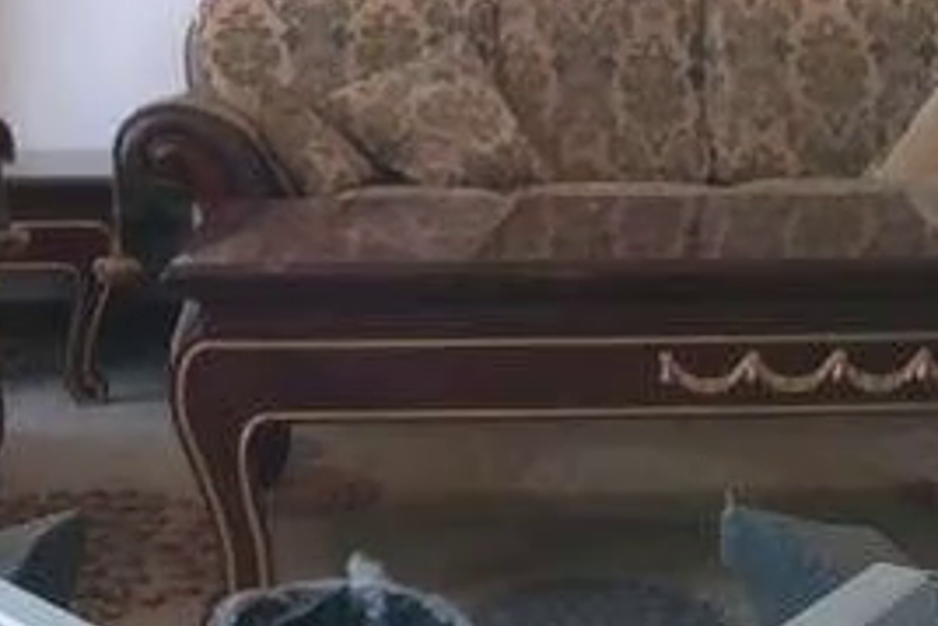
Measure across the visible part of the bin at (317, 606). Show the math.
True size ≈ 21.0 cm
Endpoints: (218, 608), (449, 604)
Size in the image = √((449 − 218)² + (608 − 604)²) = 231 px
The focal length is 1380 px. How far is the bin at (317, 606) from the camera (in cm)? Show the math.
Distance from the camera = focal length × true size ÷ size in the image = 1380 × 21.0 ÷ 231 = 125.5 cm
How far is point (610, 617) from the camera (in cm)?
186.6
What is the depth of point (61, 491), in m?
2.38
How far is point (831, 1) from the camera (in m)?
3.44
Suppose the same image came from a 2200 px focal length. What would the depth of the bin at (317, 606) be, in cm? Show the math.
Distance from the camera = focal length × true size ÷ size in the image = 2200 × 21.0 ÷ 231 = 200.0 cm
